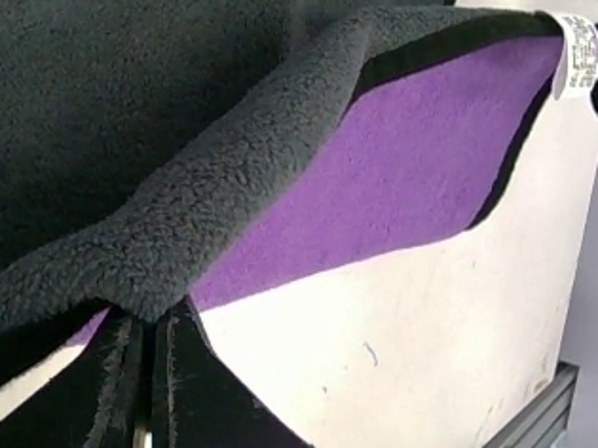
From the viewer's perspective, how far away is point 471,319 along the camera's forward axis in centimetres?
51.6

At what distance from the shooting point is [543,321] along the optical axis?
69.3 centimetres

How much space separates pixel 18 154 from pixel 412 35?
0.134 metres

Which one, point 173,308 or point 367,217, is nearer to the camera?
point 173,308

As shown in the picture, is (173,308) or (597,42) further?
(597,42)

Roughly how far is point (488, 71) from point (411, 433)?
0.855 ft

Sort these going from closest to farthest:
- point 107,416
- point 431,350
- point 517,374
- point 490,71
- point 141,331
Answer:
point 107,416 < point 141,331 < point 490,71 < point 431,350 < point 517,374

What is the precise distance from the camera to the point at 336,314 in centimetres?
34.7

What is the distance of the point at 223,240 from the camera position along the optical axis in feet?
0.499

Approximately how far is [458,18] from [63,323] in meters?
0.183

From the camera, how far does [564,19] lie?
0.951 ft

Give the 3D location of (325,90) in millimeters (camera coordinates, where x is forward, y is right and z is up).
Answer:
(203, 7, 37)

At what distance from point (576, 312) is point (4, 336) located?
78.2 cm

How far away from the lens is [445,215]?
12.84 inches

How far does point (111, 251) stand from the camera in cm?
13.1

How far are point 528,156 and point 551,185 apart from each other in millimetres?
77

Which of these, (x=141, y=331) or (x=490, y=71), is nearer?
(x=141, y=331)

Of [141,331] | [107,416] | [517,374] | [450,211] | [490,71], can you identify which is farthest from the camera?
[517,374]

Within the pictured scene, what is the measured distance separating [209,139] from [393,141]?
0.108 metres

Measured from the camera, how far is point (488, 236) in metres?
0.507

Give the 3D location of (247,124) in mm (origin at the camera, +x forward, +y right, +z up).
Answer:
(181, -13, 24)

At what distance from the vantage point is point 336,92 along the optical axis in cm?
20.6

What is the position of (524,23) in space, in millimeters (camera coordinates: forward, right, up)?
(274, 81, 72)
